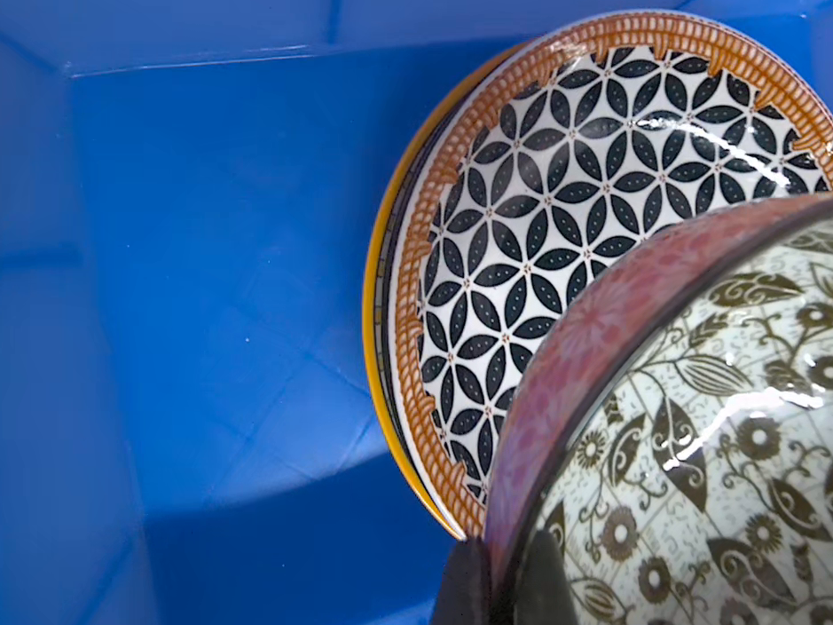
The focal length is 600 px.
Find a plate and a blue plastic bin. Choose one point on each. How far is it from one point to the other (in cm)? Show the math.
Plate: pixel (640, 122), depth ≈ 24.6 cm
Blue plastic bin: pixel (132, 82), depth ≈ 21.6 cm
Difference in the image plane ≈ 19.2 cm
Depth difference = 24.6 − 21.6 = 3.0 cm
Distance = √(difference in the image plane² + depth difference²) = √(19.2² + 3.0²) = 19.4 cm
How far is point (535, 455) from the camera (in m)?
0.084
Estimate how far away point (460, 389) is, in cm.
21.8
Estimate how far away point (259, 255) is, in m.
0.229
